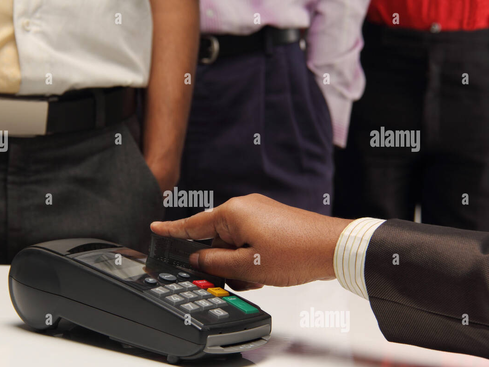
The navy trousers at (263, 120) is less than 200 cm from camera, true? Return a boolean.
True
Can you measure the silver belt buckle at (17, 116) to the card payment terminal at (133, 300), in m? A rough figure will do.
0.38 m.
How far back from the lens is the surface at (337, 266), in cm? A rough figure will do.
65 cm.
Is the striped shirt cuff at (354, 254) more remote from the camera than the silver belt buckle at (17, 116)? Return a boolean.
False
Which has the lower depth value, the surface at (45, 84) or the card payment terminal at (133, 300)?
The card payment terminal at (133, 300).
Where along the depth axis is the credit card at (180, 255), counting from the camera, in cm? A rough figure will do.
68 cm.
